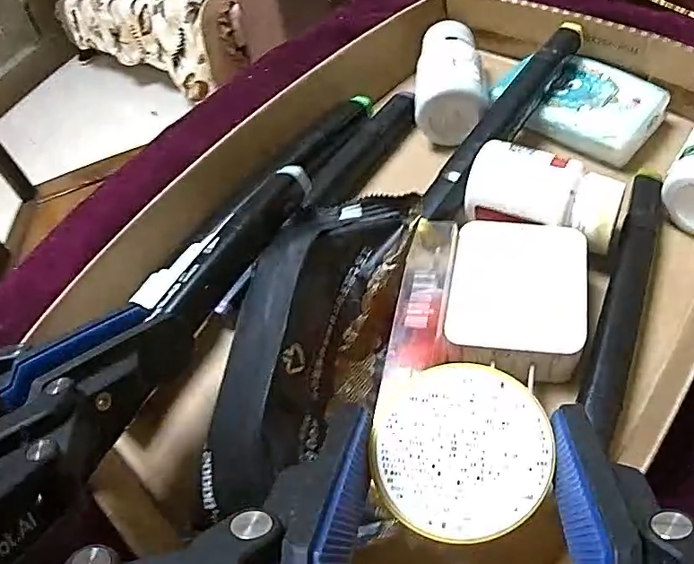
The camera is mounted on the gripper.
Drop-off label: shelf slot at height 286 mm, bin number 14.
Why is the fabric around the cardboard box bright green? The fabric around the box is not green; it is a dark purple or maroon.
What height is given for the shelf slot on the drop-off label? 286 mm
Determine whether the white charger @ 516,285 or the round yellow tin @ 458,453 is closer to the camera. The round yellow tin.
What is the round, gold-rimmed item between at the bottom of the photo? The two blue-padded gripper jaws.
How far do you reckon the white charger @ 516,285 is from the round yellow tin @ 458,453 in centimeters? 7.8cm.
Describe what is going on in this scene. A black gripper with blue pads is at a round, gold-rimmed item over a shallow cardboard box. The box holds black markers, white bottles, a white square block, a black pouch and a light teal packet. It sits on dark purple fabric, with patterned cloth and a pale floor in the background.
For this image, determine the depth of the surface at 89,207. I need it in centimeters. 29.2cm.
